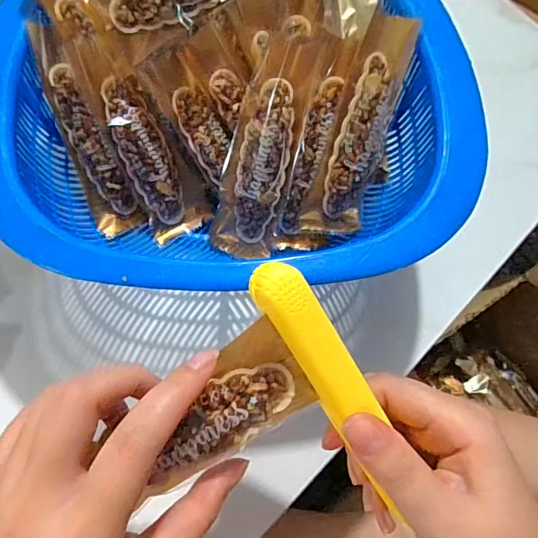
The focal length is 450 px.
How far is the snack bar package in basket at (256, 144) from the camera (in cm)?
29.2
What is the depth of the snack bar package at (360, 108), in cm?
28.7
